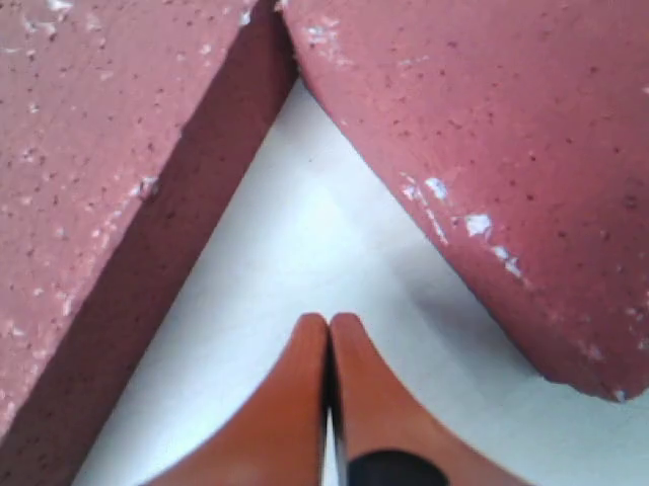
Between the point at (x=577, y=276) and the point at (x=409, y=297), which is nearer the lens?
point at (x=577, y=276)
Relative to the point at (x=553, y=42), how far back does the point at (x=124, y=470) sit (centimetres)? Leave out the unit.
3.7
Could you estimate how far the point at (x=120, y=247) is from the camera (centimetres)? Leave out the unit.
11.6
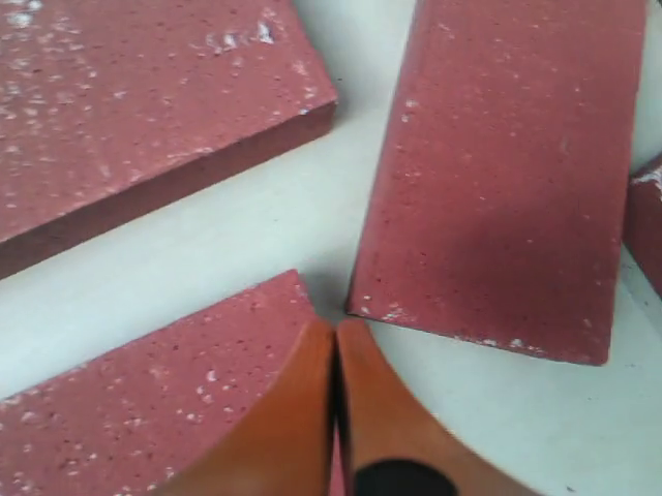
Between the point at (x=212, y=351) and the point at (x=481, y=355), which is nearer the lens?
point at (x=212, y=351)
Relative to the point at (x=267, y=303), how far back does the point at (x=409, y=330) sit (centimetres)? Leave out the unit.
5.5
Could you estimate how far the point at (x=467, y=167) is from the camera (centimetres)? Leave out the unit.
24.8
